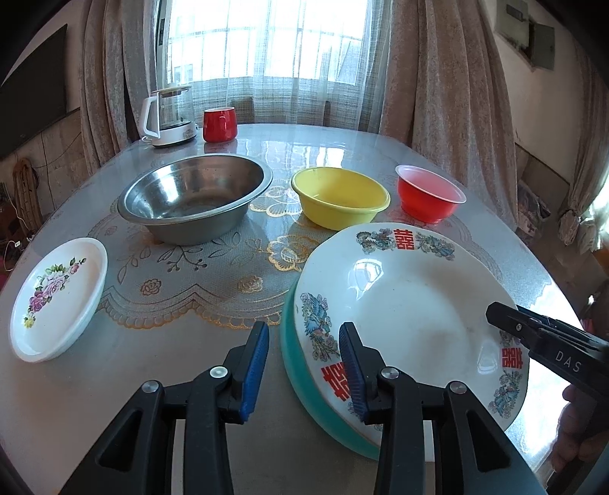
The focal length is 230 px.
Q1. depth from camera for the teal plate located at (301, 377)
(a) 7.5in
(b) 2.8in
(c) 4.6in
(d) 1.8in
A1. (c) 4.6in

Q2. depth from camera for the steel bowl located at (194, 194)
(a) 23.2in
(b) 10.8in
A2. (b) 10.8in

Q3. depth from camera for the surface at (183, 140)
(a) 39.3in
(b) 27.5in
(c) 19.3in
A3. (c) 19.3in

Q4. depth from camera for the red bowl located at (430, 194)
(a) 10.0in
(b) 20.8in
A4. (a) 10.0in

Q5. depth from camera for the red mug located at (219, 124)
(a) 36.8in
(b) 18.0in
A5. (b) 18.0in

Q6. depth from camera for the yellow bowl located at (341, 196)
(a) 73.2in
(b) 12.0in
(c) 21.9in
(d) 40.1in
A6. (b) 12.0in

